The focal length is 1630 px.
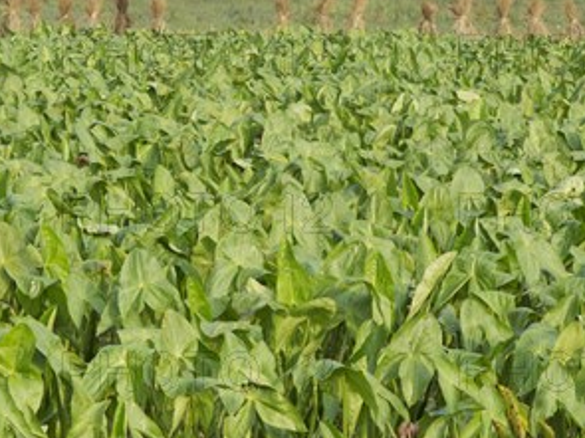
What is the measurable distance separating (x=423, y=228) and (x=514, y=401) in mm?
1107

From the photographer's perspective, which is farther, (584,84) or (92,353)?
(584,84)

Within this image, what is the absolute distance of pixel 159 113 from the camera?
7.91 m

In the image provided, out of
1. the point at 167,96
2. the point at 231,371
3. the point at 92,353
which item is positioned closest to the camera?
the point at 231,371

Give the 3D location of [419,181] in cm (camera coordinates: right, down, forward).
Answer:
(40, -12, 519)

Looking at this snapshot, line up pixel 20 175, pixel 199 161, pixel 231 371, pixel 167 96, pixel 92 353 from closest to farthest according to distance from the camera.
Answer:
pixel 231 371, pixel 92 353, pixel 20 175, pixel 199 161, pixel 167 96

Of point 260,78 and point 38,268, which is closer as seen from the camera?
point 38,268

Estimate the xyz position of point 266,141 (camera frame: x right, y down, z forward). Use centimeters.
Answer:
(-10, -30, 627)

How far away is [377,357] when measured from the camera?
3570 mm

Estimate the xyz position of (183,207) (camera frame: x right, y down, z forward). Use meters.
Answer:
(-0.33, -0.04, 4.97)

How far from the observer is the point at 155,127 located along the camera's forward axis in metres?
6.88

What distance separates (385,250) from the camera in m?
3.97

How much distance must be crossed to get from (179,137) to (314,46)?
5588mm

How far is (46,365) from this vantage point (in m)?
3.48

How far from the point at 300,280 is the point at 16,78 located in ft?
17.1

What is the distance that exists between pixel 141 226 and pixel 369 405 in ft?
3.98

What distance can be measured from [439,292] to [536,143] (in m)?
2.72

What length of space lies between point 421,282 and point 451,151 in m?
2.58

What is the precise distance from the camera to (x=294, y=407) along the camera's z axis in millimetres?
3428

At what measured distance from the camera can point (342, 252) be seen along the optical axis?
400 cm

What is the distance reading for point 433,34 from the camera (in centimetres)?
1512

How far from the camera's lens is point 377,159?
19.8ft

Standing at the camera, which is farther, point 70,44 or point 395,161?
point 70,44
